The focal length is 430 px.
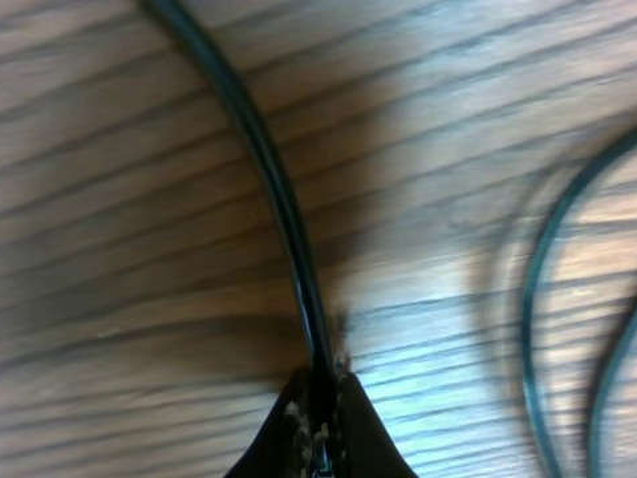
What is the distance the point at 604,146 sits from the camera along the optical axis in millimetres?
80

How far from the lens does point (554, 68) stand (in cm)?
7.5

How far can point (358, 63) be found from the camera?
74mm

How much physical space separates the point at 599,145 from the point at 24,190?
0.352 ft

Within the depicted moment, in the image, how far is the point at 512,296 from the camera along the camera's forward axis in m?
0.09

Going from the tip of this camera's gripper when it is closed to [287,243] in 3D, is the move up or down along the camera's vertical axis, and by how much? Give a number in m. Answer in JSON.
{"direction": "up", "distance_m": 0.033}

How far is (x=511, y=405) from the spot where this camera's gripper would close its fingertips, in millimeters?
45

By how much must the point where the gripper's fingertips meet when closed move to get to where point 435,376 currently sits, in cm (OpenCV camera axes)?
(2.5, -0.2, 0.2)

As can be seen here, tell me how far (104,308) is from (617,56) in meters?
0.11

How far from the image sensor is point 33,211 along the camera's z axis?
0.08 metres

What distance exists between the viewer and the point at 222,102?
7.6cm

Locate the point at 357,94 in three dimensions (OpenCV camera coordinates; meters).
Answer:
(0.007, -0.025, 0.076)

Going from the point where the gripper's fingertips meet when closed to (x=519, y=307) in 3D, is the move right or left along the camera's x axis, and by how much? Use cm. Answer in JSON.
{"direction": "right", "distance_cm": 4.1}

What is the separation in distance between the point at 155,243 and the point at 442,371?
67mm

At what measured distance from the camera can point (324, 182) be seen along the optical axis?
0.266 ft

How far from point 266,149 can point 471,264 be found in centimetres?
4.7

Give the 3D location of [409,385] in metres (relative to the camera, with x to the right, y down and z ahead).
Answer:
(0.021, 0.034, 0.098)

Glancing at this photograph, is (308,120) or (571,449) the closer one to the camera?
(308,120)

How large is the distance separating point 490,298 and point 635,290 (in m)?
0.03

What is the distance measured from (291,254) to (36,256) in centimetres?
4.9

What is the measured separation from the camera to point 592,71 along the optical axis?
0.07m

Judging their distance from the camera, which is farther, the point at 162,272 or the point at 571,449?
the point at 571,449

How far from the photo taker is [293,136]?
7.8 centimetres

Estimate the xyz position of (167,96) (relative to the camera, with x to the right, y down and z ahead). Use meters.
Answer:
(-0.026, -0.025, 0.075)

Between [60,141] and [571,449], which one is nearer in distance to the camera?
[60,141]
